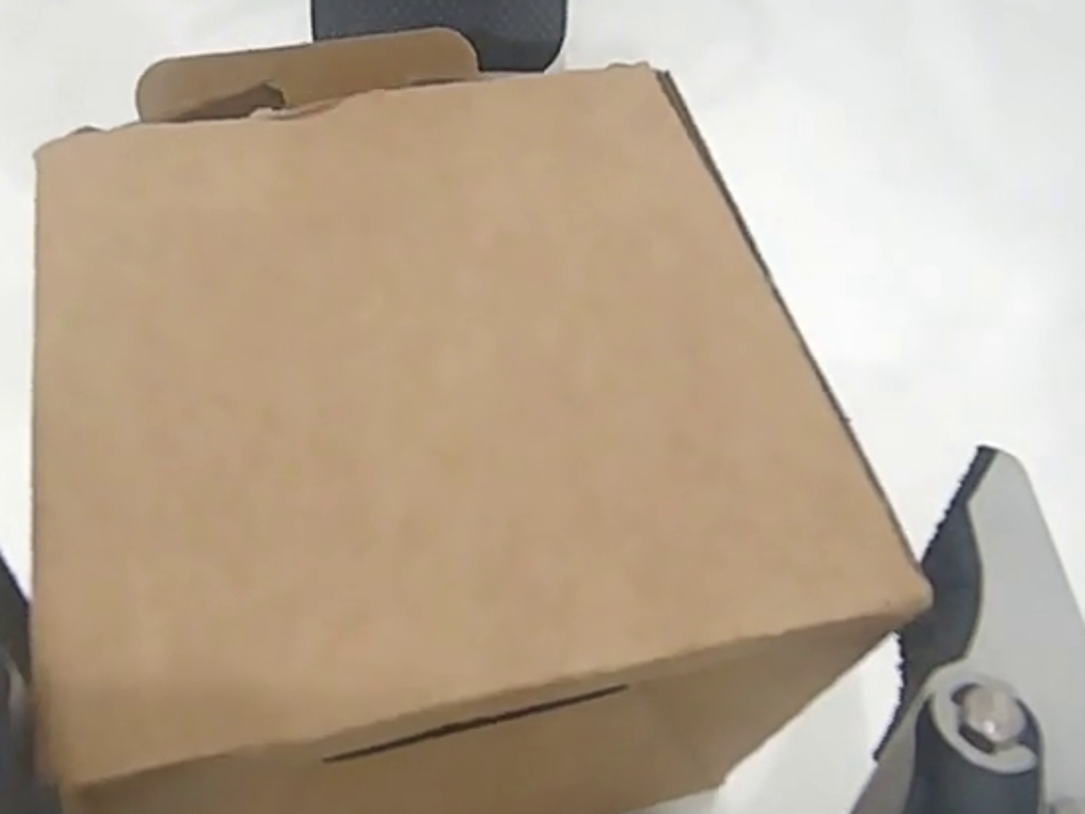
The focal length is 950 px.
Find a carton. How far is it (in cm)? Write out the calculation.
Pixel: (430, 418)
Opposite edges: (34, 541), (847, 422)
Size in pixels = √((847 − 34)² + (541 − 422)²) = 822 px
Actual size ≈ 8.0 cm
Distance from the camera = focal length × actual size / size in pixels = 950 × 8.0 / 822 = 9.2 cm
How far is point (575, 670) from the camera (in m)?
0.080
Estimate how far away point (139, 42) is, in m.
0.251
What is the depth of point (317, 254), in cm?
10.4
